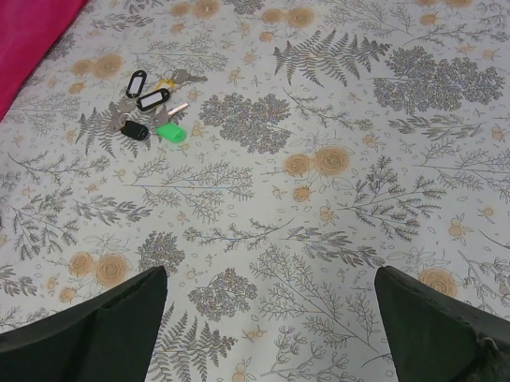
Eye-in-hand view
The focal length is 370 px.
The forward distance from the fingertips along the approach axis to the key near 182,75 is 409 mm.
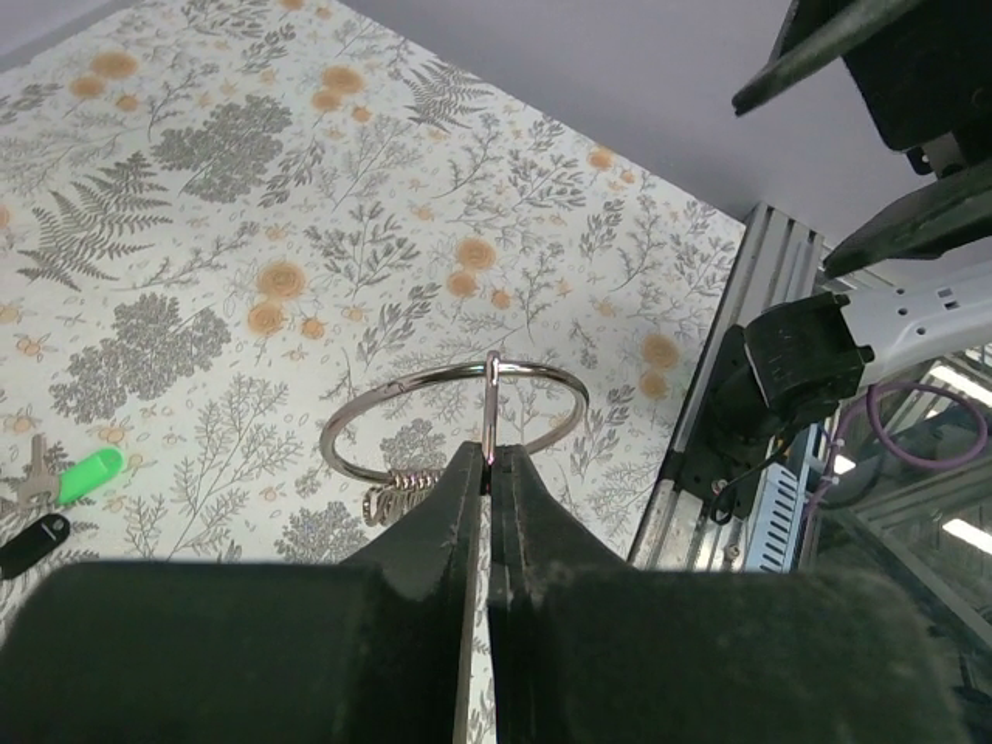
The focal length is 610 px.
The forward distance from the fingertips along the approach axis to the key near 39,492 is 116 mm.
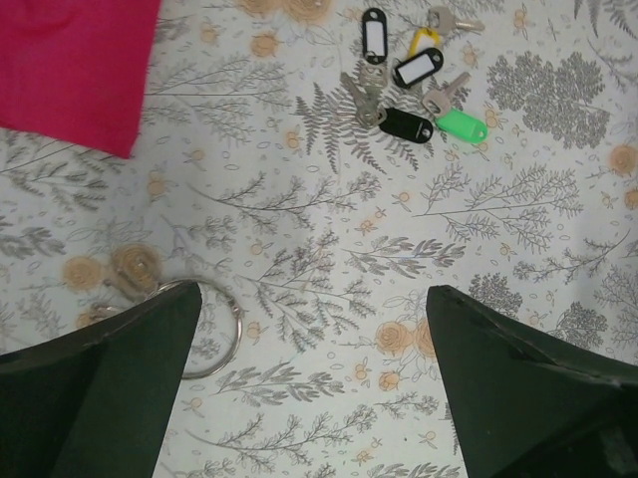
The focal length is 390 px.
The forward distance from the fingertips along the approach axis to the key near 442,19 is 287 mm.
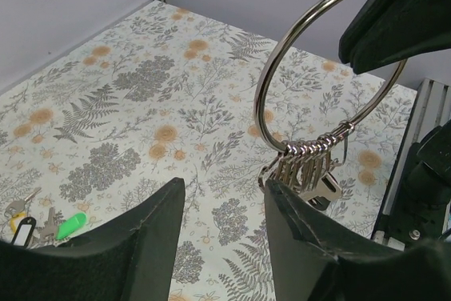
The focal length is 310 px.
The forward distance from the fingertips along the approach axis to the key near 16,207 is 140 mm.
